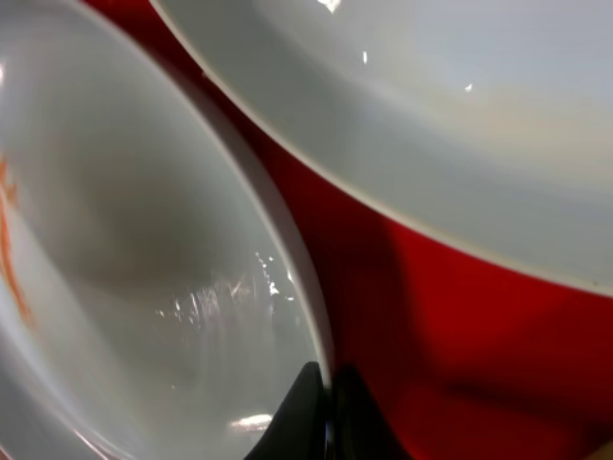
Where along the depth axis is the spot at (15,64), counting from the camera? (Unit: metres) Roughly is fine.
Roughly 0.12 m.
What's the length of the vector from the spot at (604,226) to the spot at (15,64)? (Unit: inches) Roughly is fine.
Somewhere around 6 in.
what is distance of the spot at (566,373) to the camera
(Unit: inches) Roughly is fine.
The spot at (566,373) sits about 3 in away.
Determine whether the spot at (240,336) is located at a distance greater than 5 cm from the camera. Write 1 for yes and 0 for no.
1
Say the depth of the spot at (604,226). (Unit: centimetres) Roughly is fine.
The depth is 6 cm.
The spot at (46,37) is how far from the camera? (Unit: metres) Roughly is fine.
That's 0.11 m.
